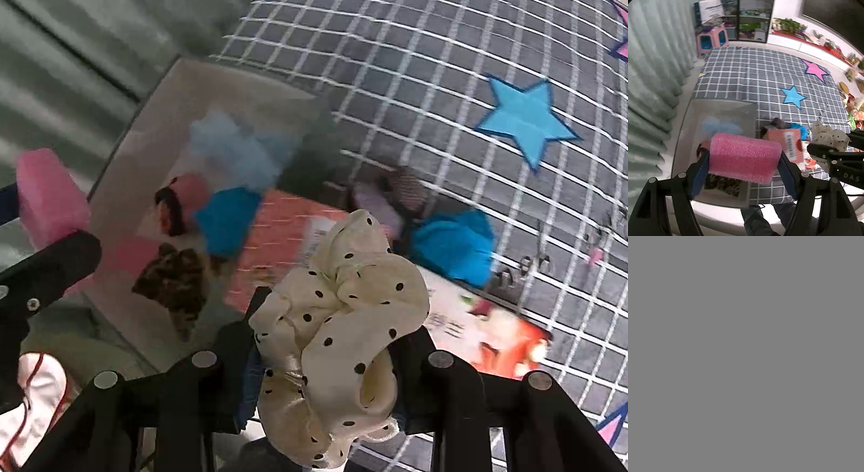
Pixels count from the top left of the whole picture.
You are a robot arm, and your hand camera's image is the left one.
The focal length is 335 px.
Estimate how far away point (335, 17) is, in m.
0.406
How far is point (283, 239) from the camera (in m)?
0.191
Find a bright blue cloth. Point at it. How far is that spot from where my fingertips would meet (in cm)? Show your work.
Where the fingertips would meet: pixel (326, 301), depth ≈ 12.9 cm
Bright blue cloth: pixel (228, 224), depth ≈ 29.5 cm
Forward = object depth - fingertip depth = 29.5 - 12.9 = 16.6 cm
Right of the fingertips ≈ -8.7 cm
Down from the fingertips ≈ -2.2 cm
Straight-line distance = √(forward² + right² + down²) = √(16.6² + (-8.7)² + (-2.2)²) = 18.9 cm
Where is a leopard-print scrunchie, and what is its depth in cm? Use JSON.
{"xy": [174, 273], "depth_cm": 29.6}
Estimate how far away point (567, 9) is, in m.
0.331
